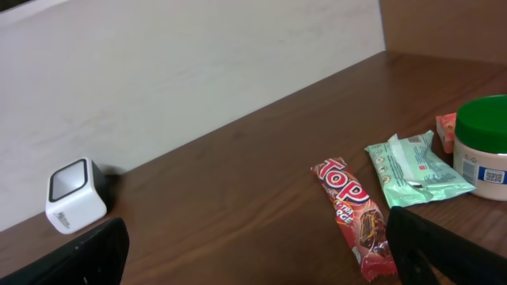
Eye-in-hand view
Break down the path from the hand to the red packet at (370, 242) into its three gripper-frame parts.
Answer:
Right: 97 mm; down: 91 mm; forward: 85 mm.
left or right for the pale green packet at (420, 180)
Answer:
Right.
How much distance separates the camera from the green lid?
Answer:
About 215 mm.
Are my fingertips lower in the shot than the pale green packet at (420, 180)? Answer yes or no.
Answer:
Yes.
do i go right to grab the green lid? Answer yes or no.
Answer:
Yes.
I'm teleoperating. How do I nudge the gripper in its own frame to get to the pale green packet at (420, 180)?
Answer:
Right: 163 mm; down: 66 mm; forward: 138 mm.
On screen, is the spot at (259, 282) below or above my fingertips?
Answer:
Below.
